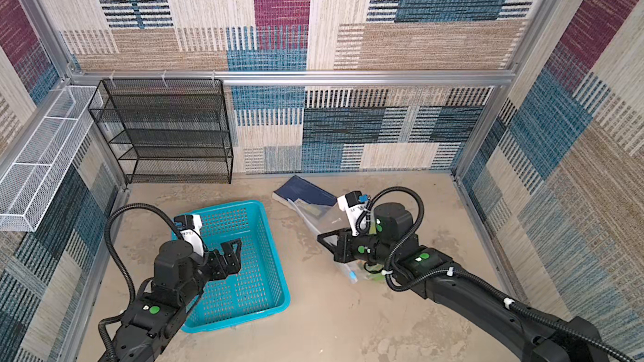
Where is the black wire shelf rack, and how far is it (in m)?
(159, 131), 1.120 m
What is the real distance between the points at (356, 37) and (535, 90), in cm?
47.3
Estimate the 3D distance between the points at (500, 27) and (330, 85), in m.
0.44
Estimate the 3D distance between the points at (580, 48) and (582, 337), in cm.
67.3
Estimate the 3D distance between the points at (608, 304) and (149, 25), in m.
1.18
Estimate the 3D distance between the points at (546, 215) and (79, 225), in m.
1.24
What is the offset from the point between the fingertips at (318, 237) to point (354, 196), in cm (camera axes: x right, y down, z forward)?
6.5, -9.1, -8.0
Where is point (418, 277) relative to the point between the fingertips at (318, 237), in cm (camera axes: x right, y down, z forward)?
14.6, 5.1, -21.2
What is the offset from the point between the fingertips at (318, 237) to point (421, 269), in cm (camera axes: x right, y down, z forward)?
14.9, 3.7, -21.7
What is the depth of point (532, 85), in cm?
90.4
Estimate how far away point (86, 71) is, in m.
0.94
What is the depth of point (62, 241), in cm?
92.4
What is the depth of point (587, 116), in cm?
74.2
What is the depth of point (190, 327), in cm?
78.5
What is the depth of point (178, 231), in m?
0.67
